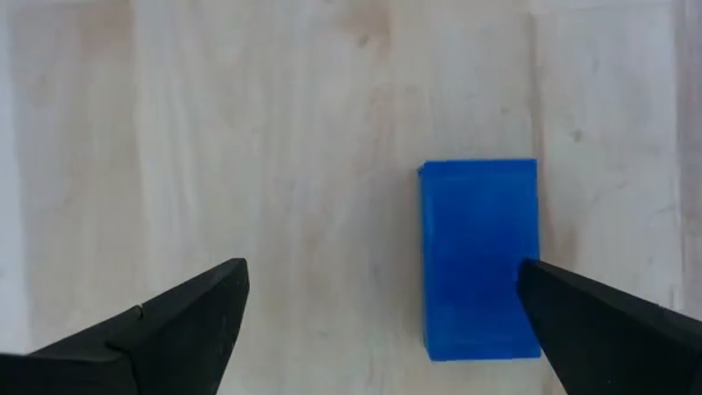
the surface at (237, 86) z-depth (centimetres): 12.7
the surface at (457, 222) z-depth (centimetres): 10.5
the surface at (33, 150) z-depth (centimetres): 13.1
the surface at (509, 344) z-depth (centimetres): 10.5
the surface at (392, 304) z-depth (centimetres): 12.6
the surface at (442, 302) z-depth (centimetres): 10.6
